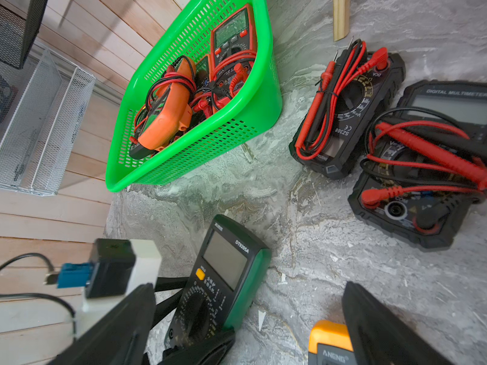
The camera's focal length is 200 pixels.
fingertips to the dark green multimeter at (232, 261) - 123 mm
camera depth of the green basket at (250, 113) - 246 mm
the orange multimeter at (330, 342) in-plane gripper correction - right: 61 mm / down: 89 mm
the black multimeter at (482, 105) side-to-side offset from the fingertips - right: 159 mm
TCP correction for the green basket - left: 2 mm / up: 45 mm
